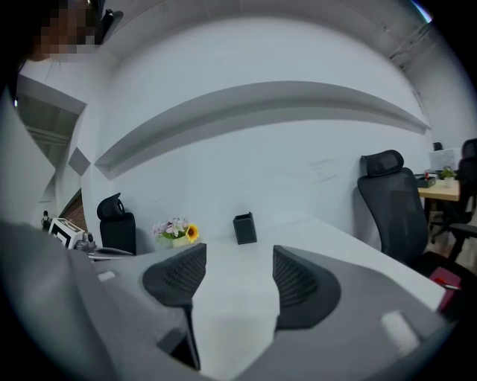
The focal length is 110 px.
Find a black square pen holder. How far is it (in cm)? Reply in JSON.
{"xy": [244, 225], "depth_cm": 47.7}
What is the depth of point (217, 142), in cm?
59.0
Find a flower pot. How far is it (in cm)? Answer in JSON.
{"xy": [182, 241], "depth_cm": 49.0}
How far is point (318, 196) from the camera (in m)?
0.55
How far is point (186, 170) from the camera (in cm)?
60.6
